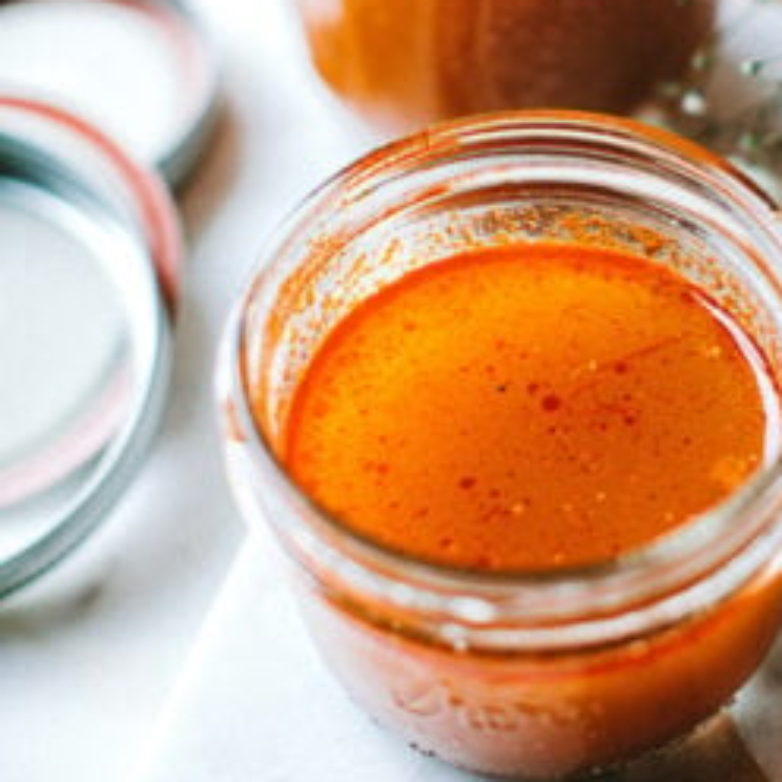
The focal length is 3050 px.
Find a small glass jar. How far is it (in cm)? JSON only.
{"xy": [559, 619], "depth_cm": 38.8}
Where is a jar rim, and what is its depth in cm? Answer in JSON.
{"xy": [625, 566], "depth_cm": 38.3}
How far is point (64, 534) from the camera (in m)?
0.457
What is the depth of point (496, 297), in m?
0.443
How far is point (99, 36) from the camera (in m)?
0.535
